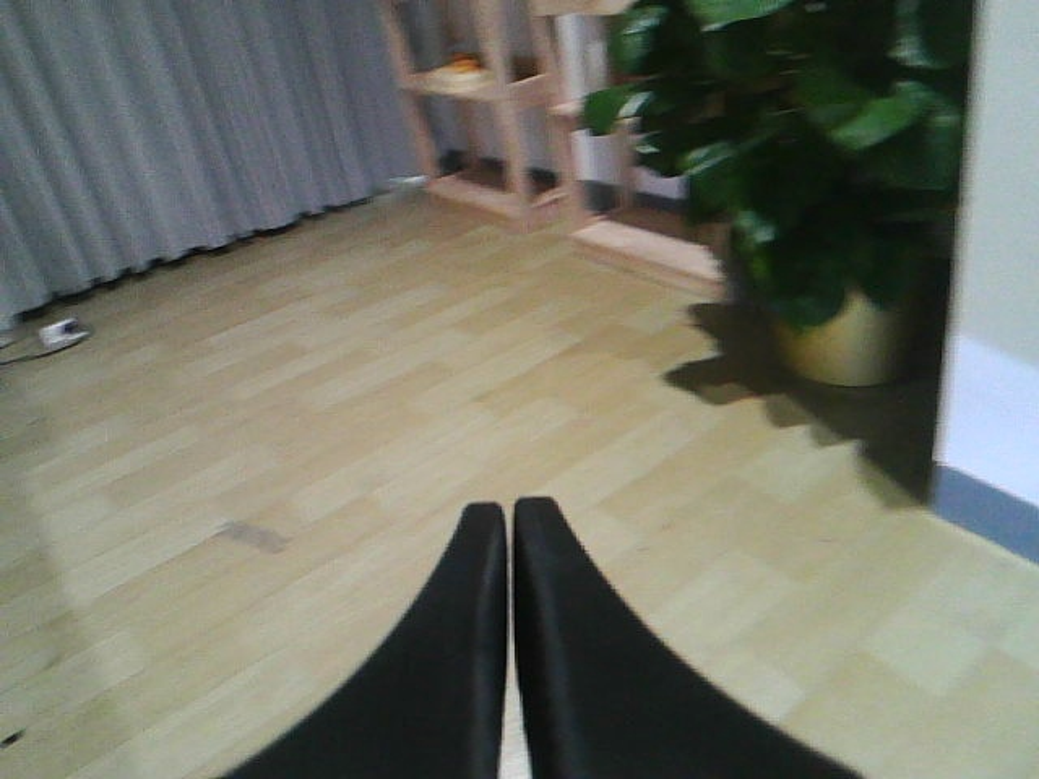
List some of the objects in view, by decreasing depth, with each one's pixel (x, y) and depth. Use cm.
1. gray curtain: [135, 133]; 283.9 cm
2. white power strip: [65, 333]; 262.5 cm
3. wooden shelf: [624, 241]; 251.2 cm
4. green potted plant: [827, 135]; 119.8 cm

